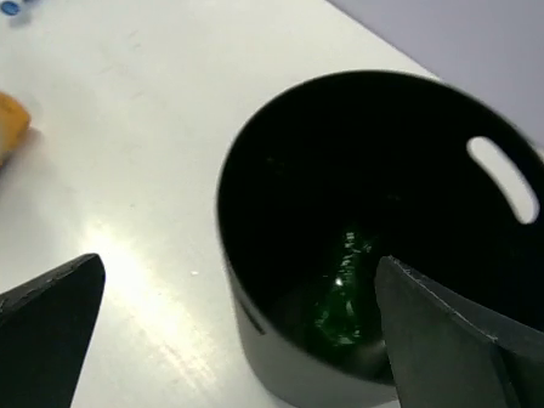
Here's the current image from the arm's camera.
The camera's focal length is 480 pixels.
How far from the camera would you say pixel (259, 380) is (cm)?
approx. 45.0cm
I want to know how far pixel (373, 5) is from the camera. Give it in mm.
approx. 655mm
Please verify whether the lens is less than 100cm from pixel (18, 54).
yes
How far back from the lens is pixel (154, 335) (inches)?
approx. 18.3in
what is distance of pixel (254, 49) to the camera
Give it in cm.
approx. 65.5cm
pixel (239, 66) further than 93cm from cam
no
